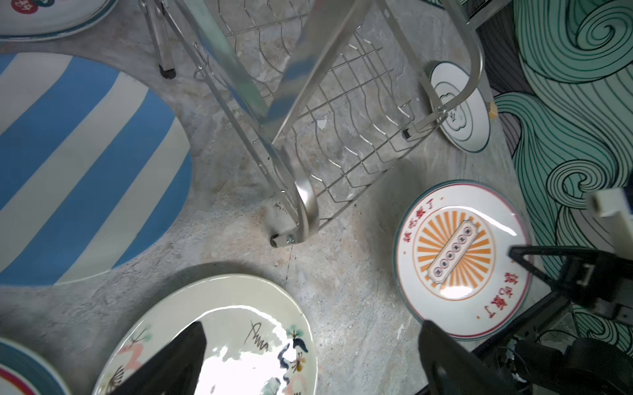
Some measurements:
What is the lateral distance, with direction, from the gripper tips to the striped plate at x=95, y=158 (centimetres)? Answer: 20.8 centimetres left.
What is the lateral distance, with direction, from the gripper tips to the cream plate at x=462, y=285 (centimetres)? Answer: 21.7 centimetres right.
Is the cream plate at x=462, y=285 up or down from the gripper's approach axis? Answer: Down.
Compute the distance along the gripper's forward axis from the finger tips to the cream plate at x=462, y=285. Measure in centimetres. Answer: 16.9 centimetres.
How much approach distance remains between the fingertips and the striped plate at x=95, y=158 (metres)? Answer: 0.152 metres.
